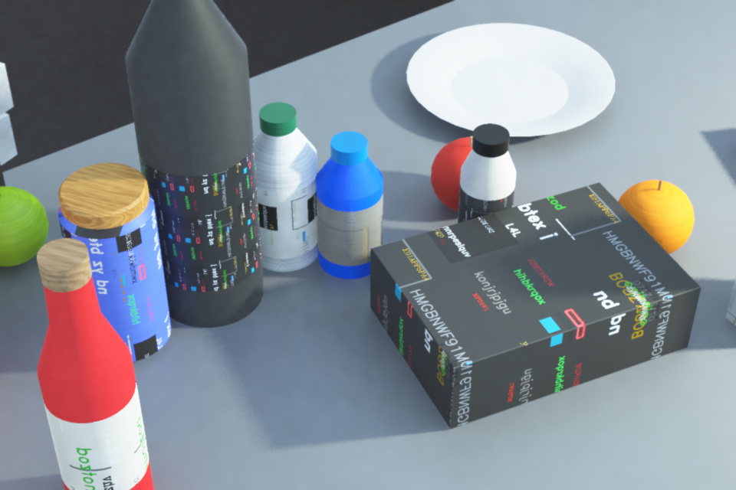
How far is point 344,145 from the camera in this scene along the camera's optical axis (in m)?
1.027

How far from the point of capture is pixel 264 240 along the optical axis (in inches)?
42.47

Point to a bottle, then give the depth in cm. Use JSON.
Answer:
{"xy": [285, 190], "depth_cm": 104.0}

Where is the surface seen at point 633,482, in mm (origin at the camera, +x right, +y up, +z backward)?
(191, -172, -921)

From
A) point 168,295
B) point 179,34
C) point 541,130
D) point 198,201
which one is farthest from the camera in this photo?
point 541,130

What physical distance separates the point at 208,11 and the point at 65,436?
30.7 cm

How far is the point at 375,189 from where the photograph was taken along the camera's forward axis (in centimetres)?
104.1

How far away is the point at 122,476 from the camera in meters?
0.853

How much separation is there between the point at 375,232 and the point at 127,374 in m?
0.315

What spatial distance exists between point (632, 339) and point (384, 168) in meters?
0.326

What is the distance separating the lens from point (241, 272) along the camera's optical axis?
3.346 ft

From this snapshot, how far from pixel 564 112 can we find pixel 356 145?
31.9 cm

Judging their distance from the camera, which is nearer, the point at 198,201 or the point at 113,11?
the point at 198,201

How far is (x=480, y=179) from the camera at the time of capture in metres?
1.043

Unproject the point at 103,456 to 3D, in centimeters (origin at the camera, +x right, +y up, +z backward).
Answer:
(-17.3, -13.8, -83.4)

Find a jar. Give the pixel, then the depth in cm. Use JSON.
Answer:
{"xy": [119, 250], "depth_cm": 93.2}

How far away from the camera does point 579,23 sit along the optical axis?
55.69 inches

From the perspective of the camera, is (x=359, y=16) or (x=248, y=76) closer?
(x=248, y=76)

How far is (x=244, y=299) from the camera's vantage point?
1041 mm
